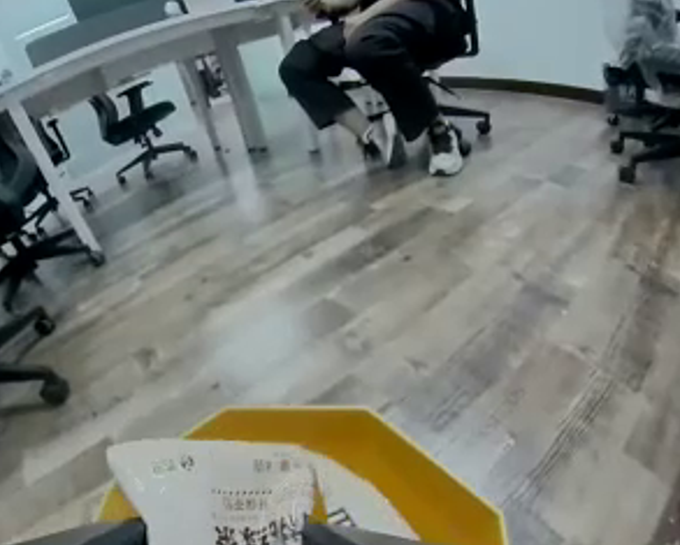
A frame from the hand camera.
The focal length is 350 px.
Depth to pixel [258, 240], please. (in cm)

108.2 cm

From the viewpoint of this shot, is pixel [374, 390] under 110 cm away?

Yes

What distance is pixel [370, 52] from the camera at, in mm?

1044 mm

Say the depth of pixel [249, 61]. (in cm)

401.2 cm

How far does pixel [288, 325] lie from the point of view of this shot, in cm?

71.4 cm

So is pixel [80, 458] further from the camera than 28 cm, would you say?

Yes

